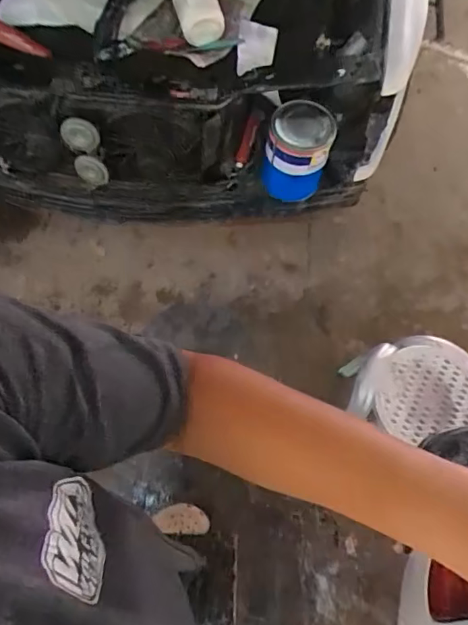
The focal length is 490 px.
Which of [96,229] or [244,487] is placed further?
[96,229]

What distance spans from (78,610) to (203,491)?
3.859 feet

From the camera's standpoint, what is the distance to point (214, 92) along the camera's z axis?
1.191m

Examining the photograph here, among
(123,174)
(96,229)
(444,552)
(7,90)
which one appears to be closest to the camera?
(444,552)

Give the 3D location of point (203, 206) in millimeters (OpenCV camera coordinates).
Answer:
(-90, -310, 1426)

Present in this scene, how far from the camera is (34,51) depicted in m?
1.159

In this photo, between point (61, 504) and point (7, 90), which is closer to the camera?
point (61, 504)

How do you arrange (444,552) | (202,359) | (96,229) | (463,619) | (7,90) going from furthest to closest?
1. (96,229)
2. (7,90)
3. (463,619)
4. (202,359)
5. (444,552)

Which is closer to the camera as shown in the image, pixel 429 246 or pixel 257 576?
pixel 257 576

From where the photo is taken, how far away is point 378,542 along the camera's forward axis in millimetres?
1467

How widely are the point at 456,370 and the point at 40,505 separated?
112.1 centimetres

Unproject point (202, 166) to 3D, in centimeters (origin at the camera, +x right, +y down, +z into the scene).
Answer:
(-8.8, -40.8, 136.2)

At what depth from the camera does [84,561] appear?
1.065 feet

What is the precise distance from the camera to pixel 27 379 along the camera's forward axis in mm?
283

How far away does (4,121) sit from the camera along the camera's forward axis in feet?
4.199

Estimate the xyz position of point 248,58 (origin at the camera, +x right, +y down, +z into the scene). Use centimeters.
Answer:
(3.7, -65.9, 126.7)

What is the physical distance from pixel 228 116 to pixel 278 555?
3.924ft

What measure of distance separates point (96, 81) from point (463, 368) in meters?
1.113

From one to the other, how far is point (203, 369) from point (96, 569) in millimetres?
162

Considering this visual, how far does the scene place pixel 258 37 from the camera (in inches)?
50.21

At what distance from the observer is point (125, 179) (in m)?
1.331

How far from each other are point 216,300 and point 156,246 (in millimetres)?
318

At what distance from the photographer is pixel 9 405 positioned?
264mm
